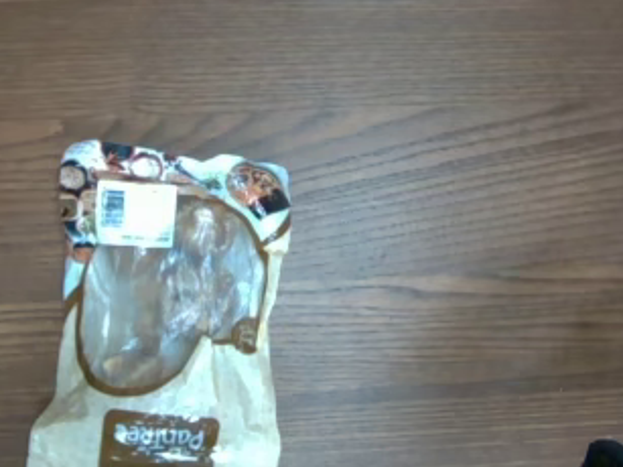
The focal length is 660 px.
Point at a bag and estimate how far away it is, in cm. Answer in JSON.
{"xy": [153, 435], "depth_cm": 39.4}
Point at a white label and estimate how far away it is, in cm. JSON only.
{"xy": [134, 204], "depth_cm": 41.0}
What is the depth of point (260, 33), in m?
0.467
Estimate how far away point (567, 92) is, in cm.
48.0
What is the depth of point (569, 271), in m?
0.461
